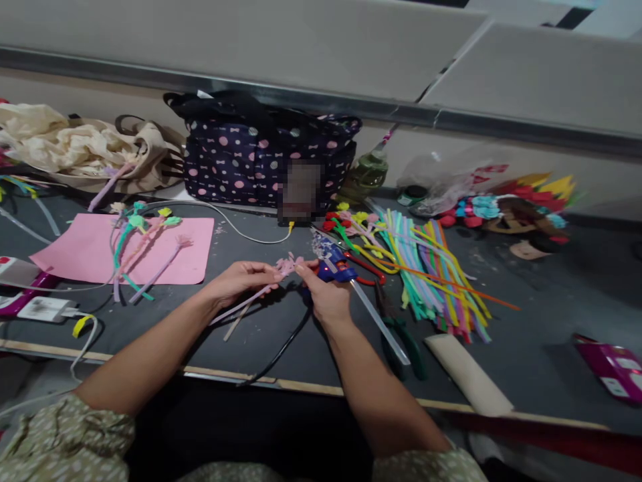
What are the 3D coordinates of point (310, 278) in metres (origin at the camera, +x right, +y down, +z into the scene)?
(-0.018, 0.073, 0.321)

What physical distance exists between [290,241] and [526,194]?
24.69 inches

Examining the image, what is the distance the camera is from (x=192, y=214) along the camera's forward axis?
0.446 m

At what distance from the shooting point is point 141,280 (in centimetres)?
31.1

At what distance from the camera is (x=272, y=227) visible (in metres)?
0.485

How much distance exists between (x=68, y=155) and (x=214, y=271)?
0.444 metres

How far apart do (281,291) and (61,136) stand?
24.94 inches

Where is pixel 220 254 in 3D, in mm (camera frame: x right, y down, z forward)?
(-205, 37, 399)

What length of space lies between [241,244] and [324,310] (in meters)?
0.244

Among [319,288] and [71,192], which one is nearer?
[319,288]

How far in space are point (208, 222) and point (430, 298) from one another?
1.600 ft

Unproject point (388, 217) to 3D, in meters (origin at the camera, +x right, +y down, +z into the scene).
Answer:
(0.159, -0.078, 0.594)

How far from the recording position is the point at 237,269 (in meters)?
0.313

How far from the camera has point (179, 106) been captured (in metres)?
0.337

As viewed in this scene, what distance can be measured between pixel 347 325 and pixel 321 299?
0.058 meters

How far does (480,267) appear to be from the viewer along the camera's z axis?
61.7cm

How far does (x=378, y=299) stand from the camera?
434 millimetres

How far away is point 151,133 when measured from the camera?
1.197 feet

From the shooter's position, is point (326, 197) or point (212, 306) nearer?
point (212, 306)

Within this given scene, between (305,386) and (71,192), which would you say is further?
(71,192)

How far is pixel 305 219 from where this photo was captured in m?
0.511
